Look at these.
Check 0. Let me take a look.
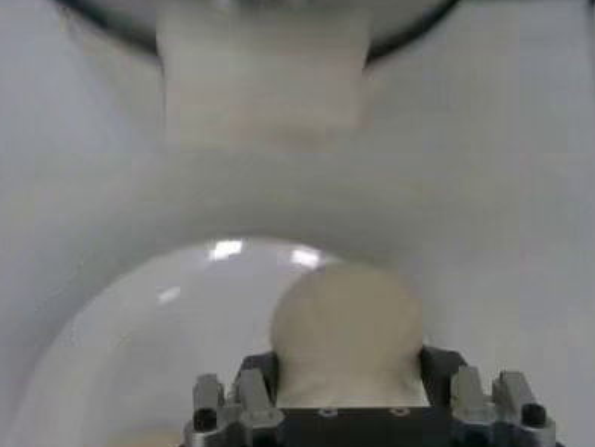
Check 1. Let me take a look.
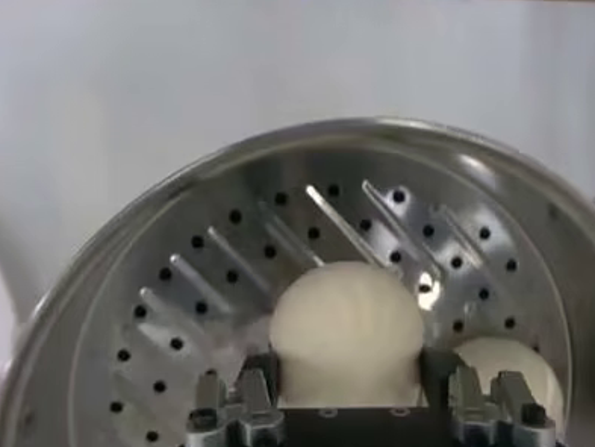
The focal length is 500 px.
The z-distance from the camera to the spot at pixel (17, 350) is 18 cm.
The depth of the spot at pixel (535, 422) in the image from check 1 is 14 cm.
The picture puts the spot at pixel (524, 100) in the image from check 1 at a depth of 43 cm.
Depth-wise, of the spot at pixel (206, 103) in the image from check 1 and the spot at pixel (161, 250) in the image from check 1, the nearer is the spot at pixel (161, 250) in the image from check 1.
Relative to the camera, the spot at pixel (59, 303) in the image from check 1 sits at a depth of 18 cm.
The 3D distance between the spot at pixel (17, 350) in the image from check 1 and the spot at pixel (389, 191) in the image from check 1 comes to 18 cm.
